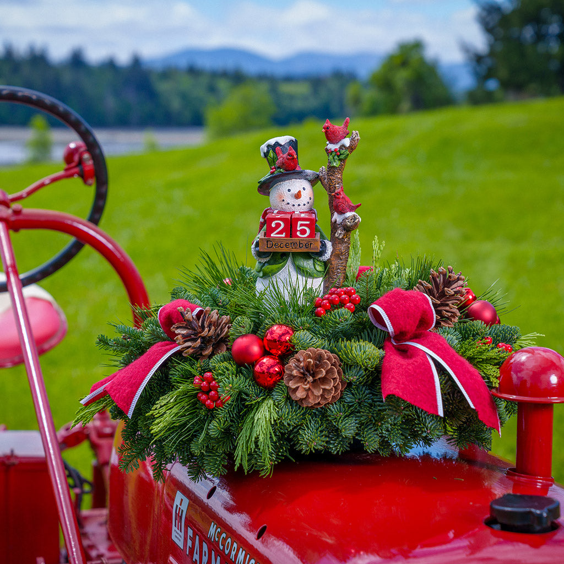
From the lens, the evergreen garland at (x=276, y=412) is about one hundred fourteen centimetres away.
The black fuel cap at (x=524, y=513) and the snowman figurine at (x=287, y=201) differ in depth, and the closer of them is the black fuel cap.
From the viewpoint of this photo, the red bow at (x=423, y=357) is one hundred fourteen centimetres away.
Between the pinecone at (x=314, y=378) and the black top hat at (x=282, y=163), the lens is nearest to the pinecone.
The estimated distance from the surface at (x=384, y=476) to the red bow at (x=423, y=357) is fourteen centimetres.
